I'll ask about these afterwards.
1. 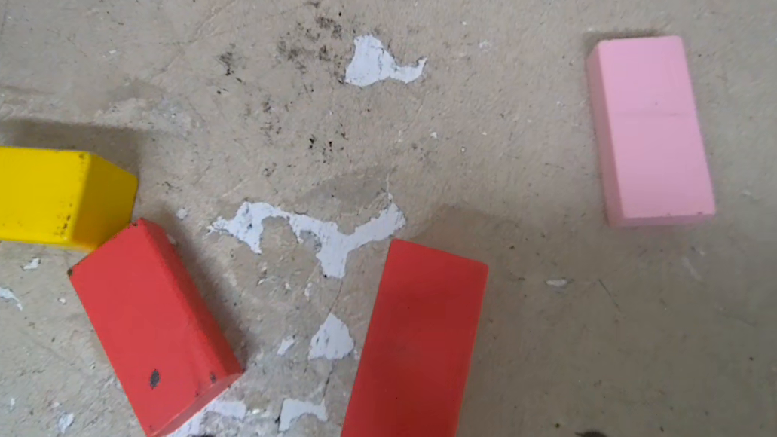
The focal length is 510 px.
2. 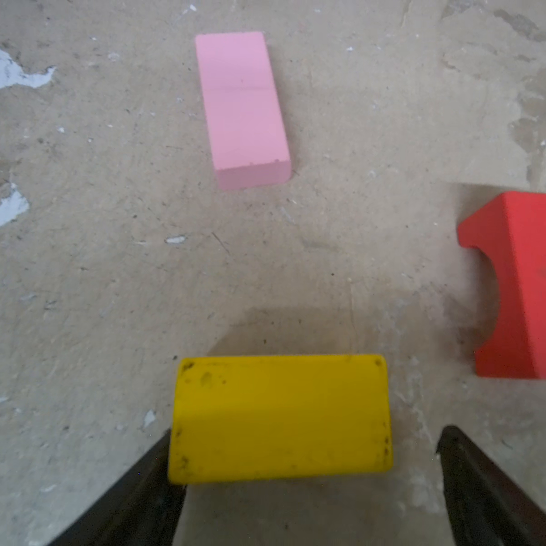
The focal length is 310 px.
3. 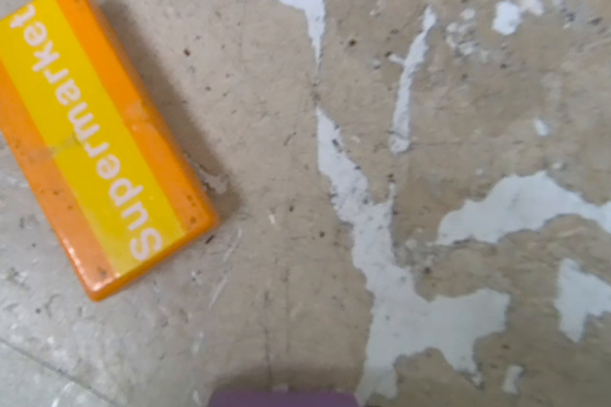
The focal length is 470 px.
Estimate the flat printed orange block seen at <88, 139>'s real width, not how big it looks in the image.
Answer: ~2.9 cm
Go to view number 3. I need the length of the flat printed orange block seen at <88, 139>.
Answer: ~5.8 cm
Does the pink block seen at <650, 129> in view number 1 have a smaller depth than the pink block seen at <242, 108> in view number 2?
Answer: nope
